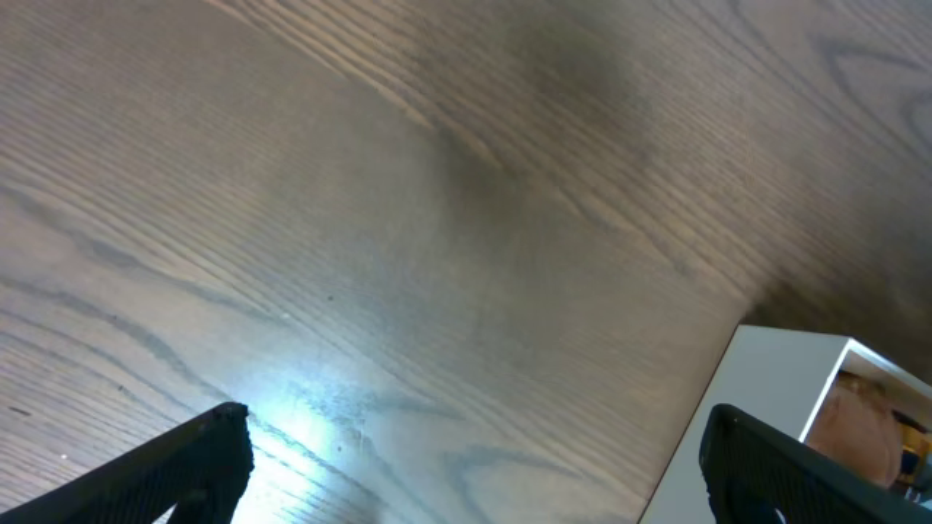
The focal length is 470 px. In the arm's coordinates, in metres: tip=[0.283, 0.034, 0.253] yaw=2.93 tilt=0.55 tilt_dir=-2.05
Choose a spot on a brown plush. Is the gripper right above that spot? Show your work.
Brown plush: at (855, 430)
Going straight down, the gripper lands at: (411, 332)
Gap right in the picture ~ 0.289 m
Gap up in the picture ~ -0.060 m
Picture right, in the arm's axes = (cos(yaw), sin(yaw)) = (cos(2.93), sin(2.93)) = (-0.978, 0.210)
Picture up, in the arm's axes = (-sin(yaw), cos(yaw)) = (-0.210, -0.978)
Move = gap right * picture right + gap up * picture up = 0.289 * (-0.978, 0.210) + (-0.060) * (-0.210, -0.978) = (-0.270, 0.119) m
Target = tip + move = (0.283, 0.034) + (-0.270, 0.119) = (0.013, 0.153) m
Distance to move = sqrt((-0.270)**2 + 0.119**2) = 0.295 m
Lined up (within 0.02 m)? 0.295 >= 0.02, so no
